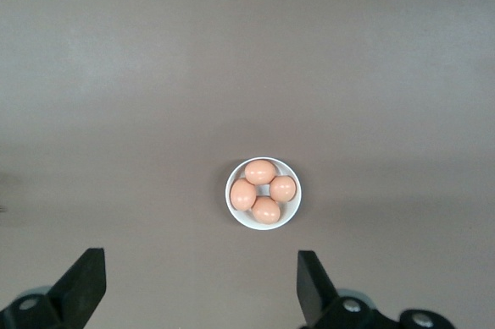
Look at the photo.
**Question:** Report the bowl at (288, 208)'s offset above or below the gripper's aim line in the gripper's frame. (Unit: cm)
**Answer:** Move 9.5 centimetres down.

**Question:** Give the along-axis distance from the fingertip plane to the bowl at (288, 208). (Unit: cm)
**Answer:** That'd be 35.5 centimetres.

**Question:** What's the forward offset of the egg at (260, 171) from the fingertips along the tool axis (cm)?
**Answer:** 34.8 centimetres more.

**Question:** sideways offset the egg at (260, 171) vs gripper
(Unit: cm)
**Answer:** Maybe 6.9 centimetres to the right.

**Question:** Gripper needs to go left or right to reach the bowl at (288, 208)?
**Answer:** Right, no doubt.

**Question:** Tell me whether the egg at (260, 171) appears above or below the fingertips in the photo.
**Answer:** In the photo, the egg at (260, 171) is above the fingertips.

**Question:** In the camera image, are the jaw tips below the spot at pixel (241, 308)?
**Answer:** No.

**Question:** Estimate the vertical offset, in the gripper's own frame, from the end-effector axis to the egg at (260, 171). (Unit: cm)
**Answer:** Move 3.2 centimetres down.

